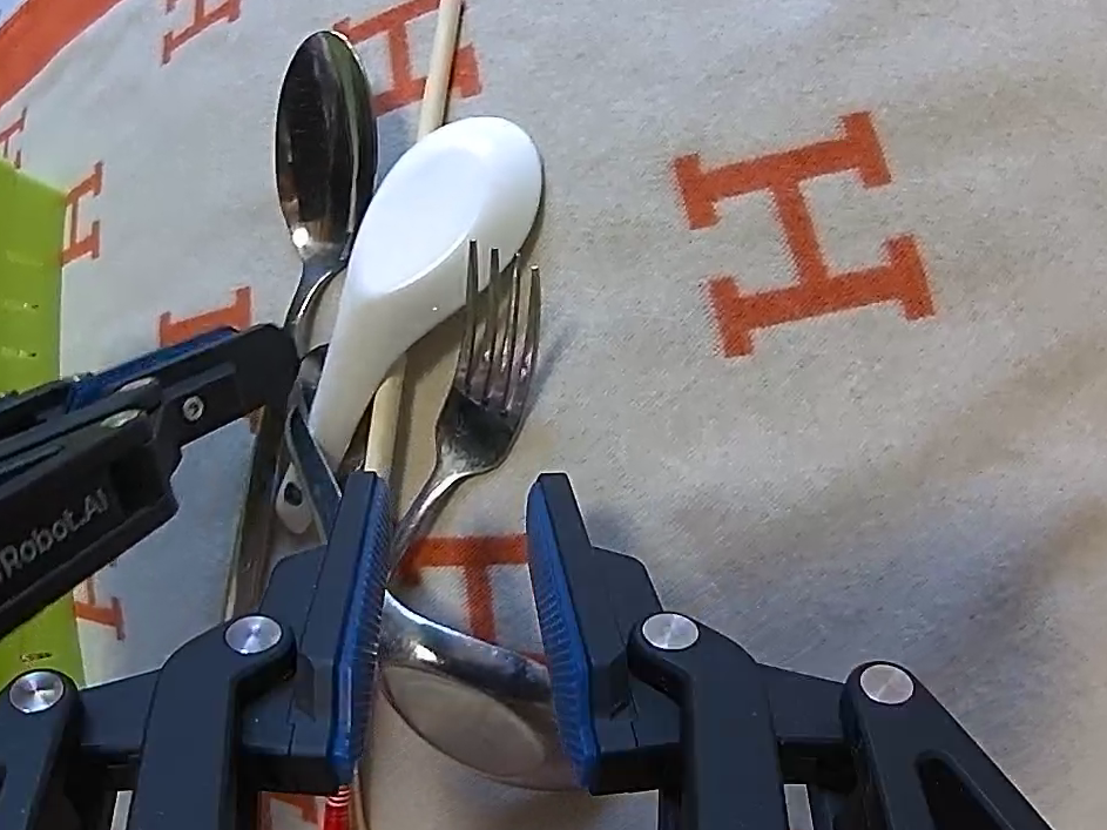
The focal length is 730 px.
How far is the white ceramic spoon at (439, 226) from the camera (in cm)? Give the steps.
Physical size: about 7.3 cm
Endpoints: (324, 361), (522, 130)
Apparent size = sqrt((522 - 324)^2 + (361 - 130)^2) = 304 px
Depth = focal length * physical size / apparent size = 730 * 7.3 / 304 = 17.5 cm
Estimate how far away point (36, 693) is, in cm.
6.3
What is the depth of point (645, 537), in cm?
14.3
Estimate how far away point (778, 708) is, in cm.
6.7
